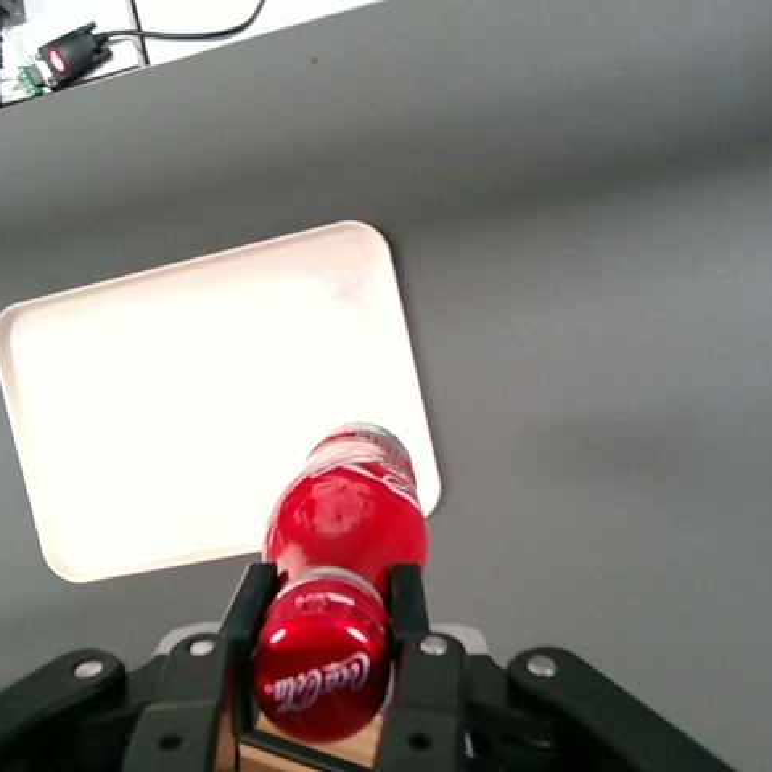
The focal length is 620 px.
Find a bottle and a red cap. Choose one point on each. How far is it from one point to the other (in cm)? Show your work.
Bottle: pixel (348, 521), depth ≈ 16.8 cm
Red cap: pixel (322, 647), depth ≈ 11.8 cm
Gap across the image ≈ 1.4 cm
Depth gap = 16.8 - 11.8 = 5.0 cm
Total distance = sqrt(gap across the image^2 + depth gap^2) = sqrt(1.4^2 + 5.0^2) = 5.2 cm
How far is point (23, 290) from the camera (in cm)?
56.4
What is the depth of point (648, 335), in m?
0.51
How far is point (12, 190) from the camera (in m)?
0.56
